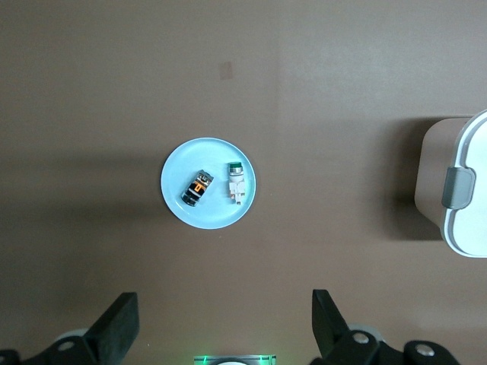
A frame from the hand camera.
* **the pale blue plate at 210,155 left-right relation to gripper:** left
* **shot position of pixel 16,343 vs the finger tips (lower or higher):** lower
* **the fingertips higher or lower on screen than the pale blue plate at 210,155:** lower
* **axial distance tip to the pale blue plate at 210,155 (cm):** 42.2
